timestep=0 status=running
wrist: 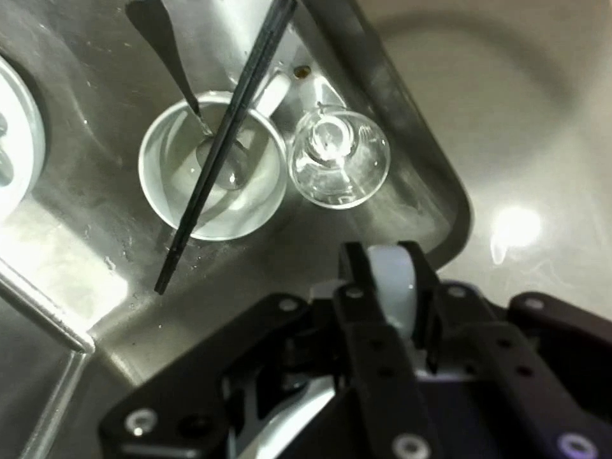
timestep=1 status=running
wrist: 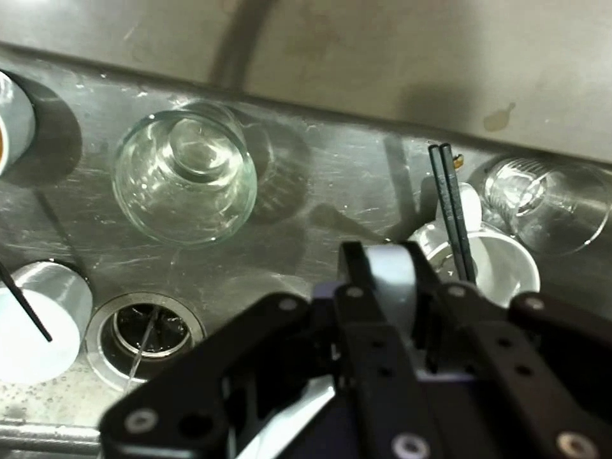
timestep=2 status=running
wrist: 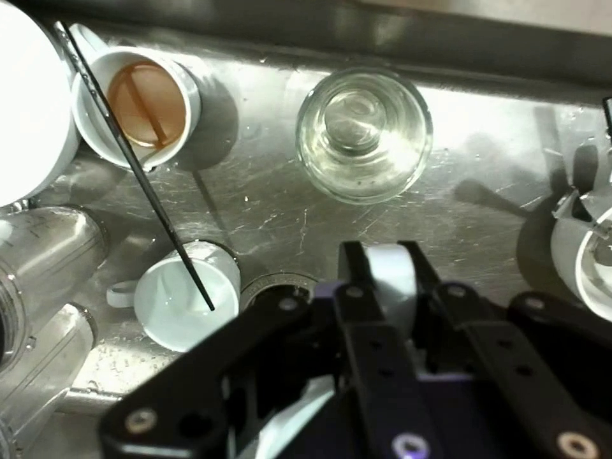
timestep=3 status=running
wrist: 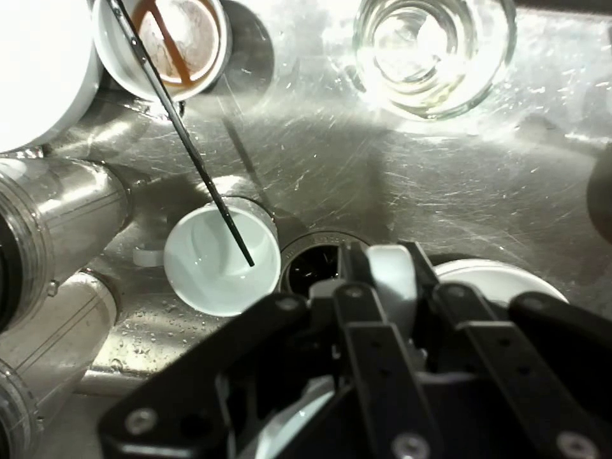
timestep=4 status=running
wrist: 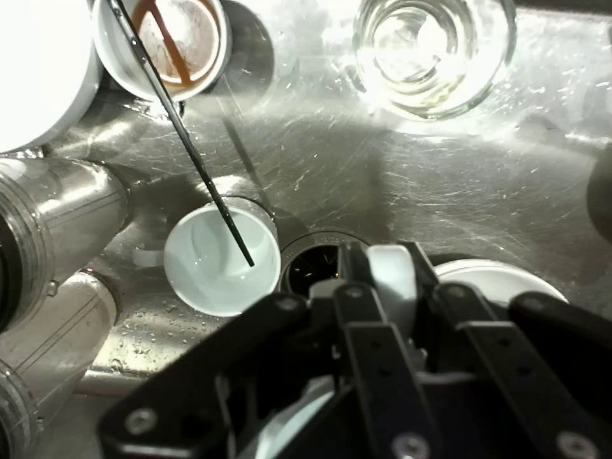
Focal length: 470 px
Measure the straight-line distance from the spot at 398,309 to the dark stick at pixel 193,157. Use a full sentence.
A straight line from the spot at 398,309 to the dark stick at pixel 193,157 would be 8.9 in long.

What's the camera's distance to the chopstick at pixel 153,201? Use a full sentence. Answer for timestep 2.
Measured from the camera, the chopstick at pixel 153,201 is 14.3 in away.

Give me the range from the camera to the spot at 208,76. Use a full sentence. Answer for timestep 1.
The distance between the lens and the spot at 208,76 is 7.9 in.

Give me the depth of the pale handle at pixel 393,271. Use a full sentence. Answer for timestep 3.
The image puts the pale handle at pixel 393,271 at a depth of 5.7 in.

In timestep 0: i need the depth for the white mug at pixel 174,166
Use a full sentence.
The camera is separated from the white mug at pixel 174,166 by 14.8 in.

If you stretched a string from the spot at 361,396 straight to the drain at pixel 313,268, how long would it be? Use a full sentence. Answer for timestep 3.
The distance separating the spot at 361,396 and the drain at pixel 313,268 is roughly 13.8 in.

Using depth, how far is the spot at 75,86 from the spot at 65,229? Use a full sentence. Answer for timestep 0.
The spot at 75,86 and the spot at 65,229 are 5.3 in apart.

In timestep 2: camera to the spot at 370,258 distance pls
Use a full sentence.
The camera is separated from the spot at 370,258 by 6.0 in.

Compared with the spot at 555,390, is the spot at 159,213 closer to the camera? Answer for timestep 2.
No.

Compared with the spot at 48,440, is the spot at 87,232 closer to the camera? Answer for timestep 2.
Yes.

